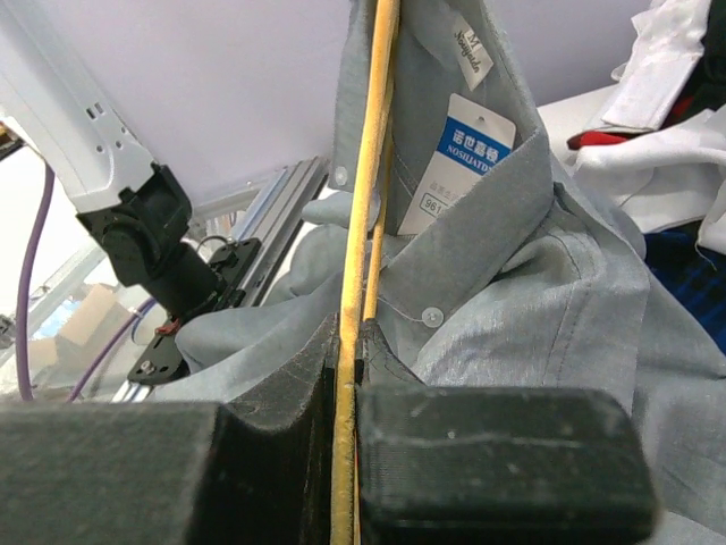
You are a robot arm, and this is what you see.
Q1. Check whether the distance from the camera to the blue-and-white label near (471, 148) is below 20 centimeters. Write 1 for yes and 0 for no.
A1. 0

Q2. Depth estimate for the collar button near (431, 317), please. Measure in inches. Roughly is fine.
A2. 9 inches

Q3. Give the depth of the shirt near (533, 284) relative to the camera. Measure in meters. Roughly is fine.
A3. 0.20 meters

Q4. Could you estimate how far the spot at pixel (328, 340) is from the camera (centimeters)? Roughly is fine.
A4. 13 centimeters

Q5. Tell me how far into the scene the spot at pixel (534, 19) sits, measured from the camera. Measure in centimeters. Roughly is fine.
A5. 48 centimeters

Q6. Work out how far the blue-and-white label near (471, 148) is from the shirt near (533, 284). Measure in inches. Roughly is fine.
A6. 3 inches

